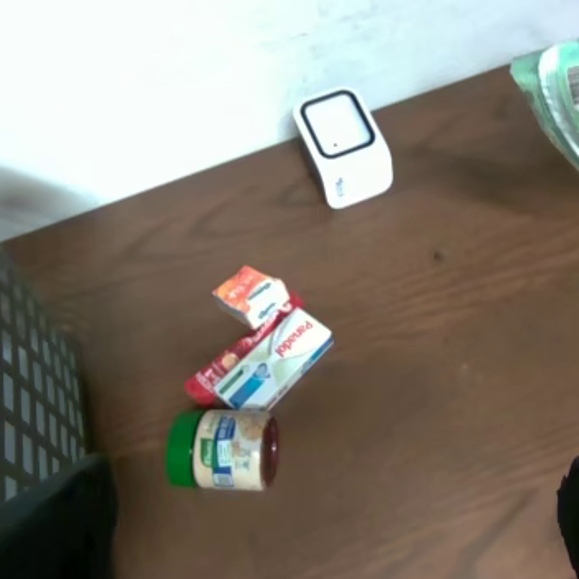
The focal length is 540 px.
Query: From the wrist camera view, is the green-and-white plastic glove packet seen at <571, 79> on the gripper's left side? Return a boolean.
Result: False
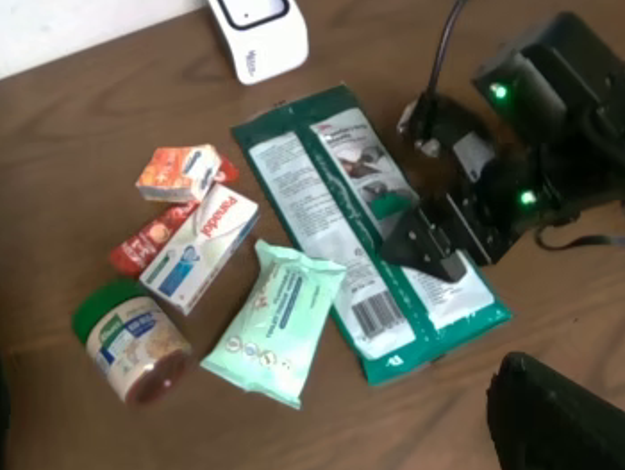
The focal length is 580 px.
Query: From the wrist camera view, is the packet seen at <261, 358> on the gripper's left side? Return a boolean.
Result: False
